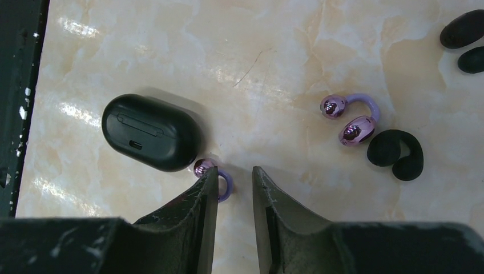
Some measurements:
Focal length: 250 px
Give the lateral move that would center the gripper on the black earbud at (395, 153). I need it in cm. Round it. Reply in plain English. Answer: Laterally, the black earbud at (395, 153) lies away from the gripper tips by 8cm right.
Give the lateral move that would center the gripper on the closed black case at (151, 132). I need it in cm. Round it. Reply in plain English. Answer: Laterally, the closed black case at (151, 132) lies away from the gripper tips by 5cm left.
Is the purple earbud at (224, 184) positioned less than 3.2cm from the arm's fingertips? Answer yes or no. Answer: yes
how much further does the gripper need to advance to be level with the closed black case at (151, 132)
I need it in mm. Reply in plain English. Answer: Measured along the approach axis, the fingertips are short of the closed black case at (151, 132) by 15mm.
